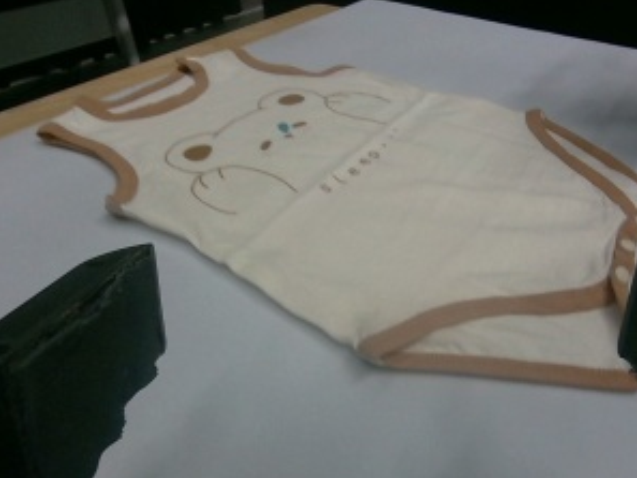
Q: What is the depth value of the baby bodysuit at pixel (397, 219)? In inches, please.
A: About 11.3 in.
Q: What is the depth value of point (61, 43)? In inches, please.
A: About 67.6 in.
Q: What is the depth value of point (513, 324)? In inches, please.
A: About 8.8 in.
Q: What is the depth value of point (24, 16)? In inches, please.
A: About 62.7 in.
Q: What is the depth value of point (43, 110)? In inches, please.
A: About 18.6 in.
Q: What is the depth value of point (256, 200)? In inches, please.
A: About 12.2 in.
